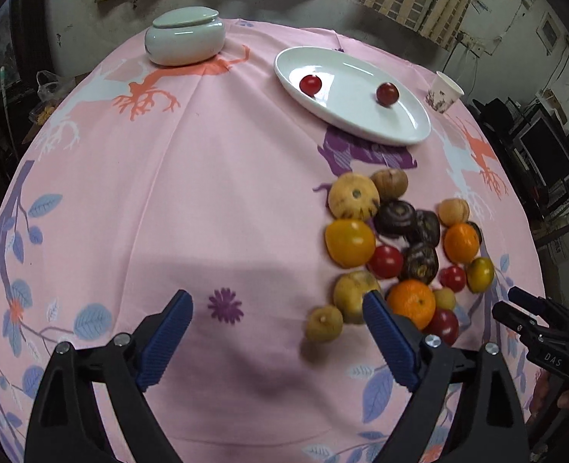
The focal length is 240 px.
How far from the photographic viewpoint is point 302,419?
0.433ft

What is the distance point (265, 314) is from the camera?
163 millimetres

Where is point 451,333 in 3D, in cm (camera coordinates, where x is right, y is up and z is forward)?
(14.6, -8.8, 15.2)

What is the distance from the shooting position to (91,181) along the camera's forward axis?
0.544 ft

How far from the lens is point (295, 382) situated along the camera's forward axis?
0.476ft

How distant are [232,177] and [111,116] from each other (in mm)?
185

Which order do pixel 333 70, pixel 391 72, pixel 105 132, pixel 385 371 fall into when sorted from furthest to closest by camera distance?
pixel 391 72 > pixel 333 70 > pixel 105 132 > pixel 385 371

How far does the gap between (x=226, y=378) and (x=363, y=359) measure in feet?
0.350

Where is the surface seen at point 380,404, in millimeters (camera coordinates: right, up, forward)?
(81, -144, 144)

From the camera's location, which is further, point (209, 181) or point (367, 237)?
point (209, 181)

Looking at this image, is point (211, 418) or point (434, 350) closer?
point (434, 350)

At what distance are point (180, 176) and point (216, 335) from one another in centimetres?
13.9

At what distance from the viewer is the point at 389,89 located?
0.980 feet

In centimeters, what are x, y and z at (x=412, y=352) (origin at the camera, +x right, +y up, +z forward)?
(4.6, -4.4, 6.8)

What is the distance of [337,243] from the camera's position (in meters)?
0.178

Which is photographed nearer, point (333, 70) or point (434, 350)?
point (434, 350)

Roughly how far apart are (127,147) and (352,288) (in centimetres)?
24.8

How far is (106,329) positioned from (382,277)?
0.736ft

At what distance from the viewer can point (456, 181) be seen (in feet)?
0.956

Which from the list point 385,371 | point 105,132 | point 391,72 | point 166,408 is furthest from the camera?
point 391,72

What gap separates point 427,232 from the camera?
20.6 cm

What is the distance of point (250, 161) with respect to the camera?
0.218 metres

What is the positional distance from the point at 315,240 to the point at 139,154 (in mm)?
190
